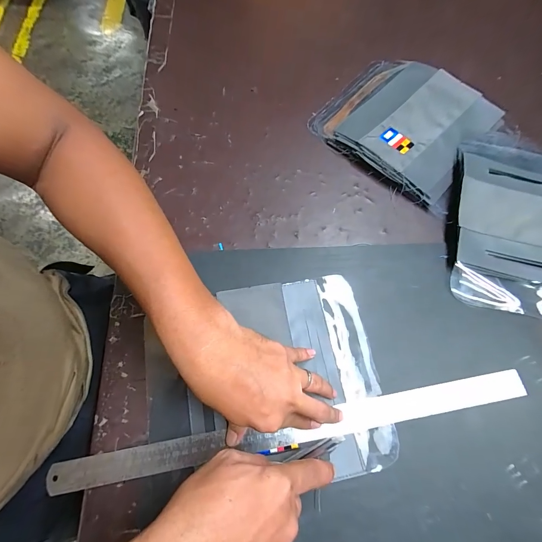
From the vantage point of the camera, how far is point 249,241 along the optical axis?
40.2 cm

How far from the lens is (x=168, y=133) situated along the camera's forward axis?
46.6cm

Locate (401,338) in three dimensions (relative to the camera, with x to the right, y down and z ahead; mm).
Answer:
(163, 84, 361)

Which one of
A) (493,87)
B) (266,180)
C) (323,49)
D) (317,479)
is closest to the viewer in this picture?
(317,479)

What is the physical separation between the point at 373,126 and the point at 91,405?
0.588m

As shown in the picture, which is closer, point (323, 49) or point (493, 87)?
point (493, 87)

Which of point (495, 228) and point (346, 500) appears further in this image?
point (495, 228)

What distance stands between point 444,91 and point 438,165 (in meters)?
0.150

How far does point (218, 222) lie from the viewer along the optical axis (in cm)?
41.2

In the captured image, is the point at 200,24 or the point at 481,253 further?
the point at 200,24

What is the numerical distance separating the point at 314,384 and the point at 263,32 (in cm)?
113.7

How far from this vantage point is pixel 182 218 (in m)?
0.412

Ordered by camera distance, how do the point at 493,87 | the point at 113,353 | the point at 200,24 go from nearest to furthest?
the point at 113,353 < the point at 493,87 < the point at 200,24

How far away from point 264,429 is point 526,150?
55.7 centimetres

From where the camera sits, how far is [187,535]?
17.6 cm

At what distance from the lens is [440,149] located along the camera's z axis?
1.455ft

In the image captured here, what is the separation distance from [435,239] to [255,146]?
0.309 m

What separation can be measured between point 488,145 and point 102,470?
67.2cm

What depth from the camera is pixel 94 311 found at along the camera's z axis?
42.6 cm

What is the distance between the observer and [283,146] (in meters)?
0.470

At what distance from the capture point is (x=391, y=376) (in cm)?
34.4

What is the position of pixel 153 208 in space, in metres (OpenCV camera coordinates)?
(-0.112, -0.060, 0.276)

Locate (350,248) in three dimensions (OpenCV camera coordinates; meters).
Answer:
(0.109, -0.031, 0.397)
